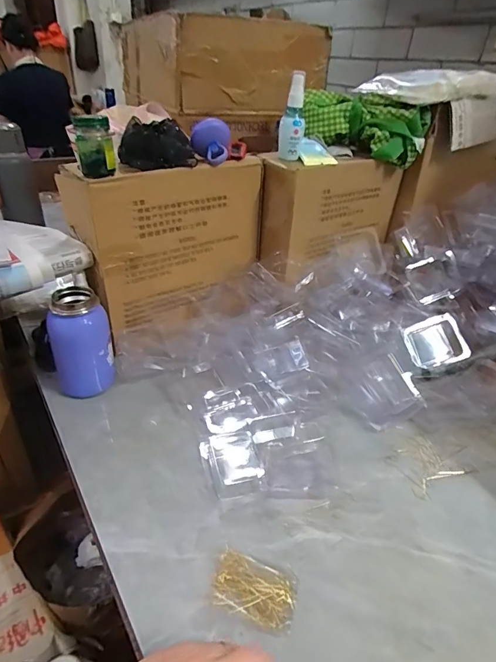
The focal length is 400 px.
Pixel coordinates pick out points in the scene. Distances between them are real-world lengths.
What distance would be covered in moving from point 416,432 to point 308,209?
1.238 ft

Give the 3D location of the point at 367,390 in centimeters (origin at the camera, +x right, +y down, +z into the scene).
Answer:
(16.9, 8.4, 57.4)

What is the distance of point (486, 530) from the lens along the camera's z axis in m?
0.433

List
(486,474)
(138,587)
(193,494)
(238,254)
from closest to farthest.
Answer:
(138,587) < (193,494) < (486,474) < (238,254)

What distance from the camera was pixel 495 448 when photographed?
530 mm

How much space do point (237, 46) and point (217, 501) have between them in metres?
0.770

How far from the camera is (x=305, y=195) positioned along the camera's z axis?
64.4 cm

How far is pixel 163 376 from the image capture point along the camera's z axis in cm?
59.7

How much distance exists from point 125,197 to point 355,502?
0.467m

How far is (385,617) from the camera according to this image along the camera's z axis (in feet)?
1.178

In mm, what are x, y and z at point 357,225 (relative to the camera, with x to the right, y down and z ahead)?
(206, -199, 761)

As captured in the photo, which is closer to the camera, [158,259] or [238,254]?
[158,259]

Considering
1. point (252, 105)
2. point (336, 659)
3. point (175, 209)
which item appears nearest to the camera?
point (336, 659)

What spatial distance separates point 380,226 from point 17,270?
643 millimetres

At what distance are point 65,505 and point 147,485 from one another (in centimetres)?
35.6

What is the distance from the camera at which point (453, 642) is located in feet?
1.137

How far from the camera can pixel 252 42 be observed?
0.748m

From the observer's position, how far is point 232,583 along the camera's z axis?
364mm

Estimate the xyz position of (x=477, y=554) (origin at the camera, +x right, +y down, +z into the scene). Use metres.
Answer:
(0.231, 0.225, 0.410)

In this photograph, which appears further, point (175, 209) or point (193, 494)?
point (175, 209)

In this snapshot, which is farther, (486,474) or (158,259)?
(158,259)

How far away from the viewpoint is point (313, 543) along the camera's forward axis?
16.10 inches

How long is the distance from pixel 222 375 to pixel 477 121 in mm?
636
